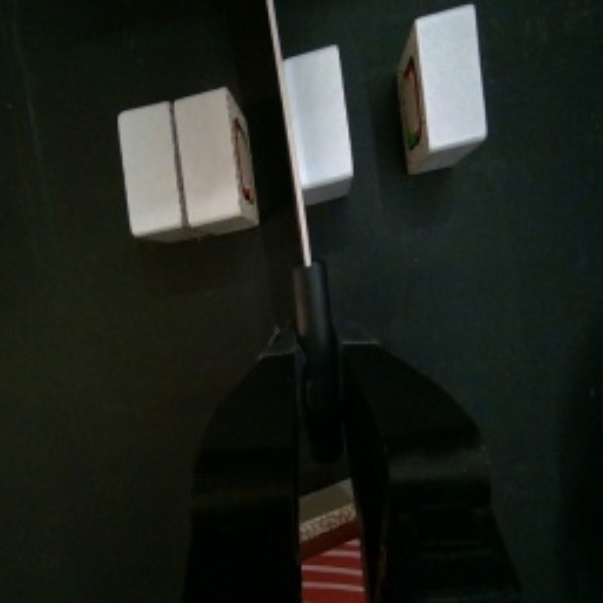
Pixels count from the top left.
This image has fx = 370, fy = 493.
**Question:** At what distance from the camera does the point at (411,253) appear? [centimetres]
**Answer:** 18.2 cm

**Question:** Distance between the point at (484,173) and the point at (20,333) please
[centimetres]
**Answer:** 24.5 cm

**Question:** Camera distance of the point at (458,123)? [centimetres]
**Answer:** 14.1 cm

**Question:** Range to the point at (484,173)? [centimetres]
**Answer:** 17.9 cm

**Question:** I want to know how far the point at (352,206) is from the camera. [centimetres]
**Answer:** 18.3 cm

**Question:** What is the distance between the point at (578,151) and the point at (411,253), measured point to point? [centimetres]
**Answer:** 8.8 cm

